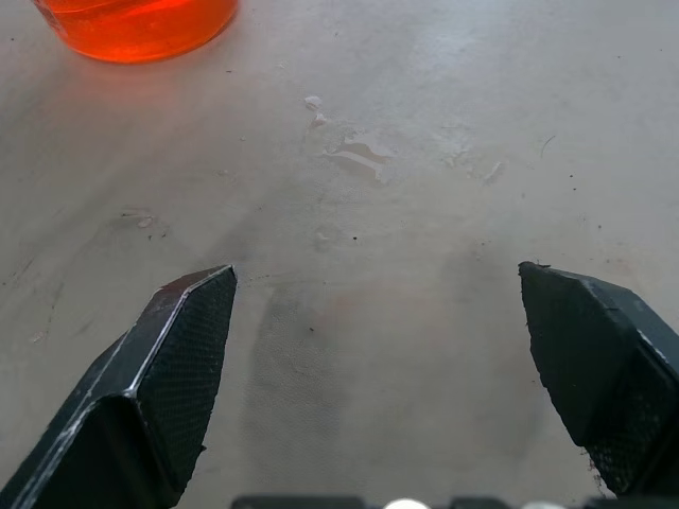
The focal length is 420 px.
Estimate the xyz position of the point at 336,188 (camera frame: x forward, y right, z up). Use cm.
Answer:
(13.2, 0.1, 2.1)

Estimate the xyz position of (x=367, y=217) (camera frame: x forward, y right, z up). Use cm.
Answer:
(12.6, 1.0, 1.1)

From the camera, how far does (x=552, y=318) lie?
0.087 m

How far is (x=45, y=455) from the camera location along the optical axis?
5.2 centimetres

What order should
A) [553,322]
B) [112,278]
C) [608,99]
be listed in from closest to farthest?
1. [553,322]
2. [112,278]
3. [608,99]

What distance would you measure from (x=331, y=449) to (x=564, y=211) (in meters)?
0.095

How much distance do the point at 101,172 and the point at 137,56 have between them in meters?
0.055

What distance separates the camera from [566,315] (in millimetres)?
82

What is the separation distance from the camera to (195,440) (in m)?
0.074

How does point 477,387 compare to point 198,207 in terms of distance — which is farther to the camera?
point 198,207

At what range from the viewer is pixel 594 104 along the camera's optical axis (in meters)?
0.143

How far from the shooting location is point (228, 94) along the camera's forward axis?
15.1cm

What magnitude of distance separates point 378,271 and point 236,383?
48 mm

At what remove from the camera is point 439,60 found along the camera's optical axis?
0.513ft

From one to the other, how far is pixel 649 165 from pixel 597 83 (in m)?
0.038

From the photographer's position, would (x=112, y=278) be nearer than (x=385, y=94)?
Yes

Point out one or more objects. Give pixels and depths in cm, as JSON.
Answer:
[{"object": "larger cup", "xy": [136, 23], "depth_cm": 15.0}]

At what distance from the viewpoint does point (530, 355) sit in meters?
0.103
